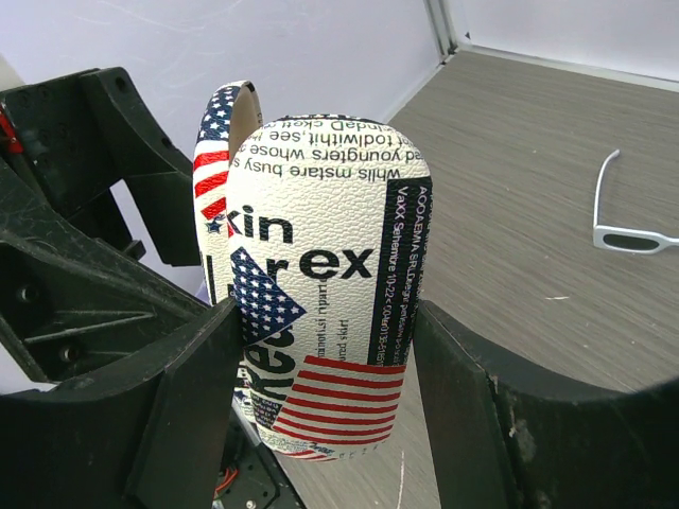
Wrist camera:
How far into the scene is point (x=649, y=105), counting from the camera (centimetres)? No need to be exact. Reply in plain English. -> The z-distance from the camera to point (x=649, y=105) is 55 cm.
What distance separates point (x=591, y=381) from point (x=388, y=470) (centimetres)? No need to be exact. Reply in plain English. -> A straight line from point (x=591, y=381) to point (x=388, y=470) would be 23 cm long.
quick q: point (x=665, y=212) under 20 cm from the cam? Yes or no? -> No
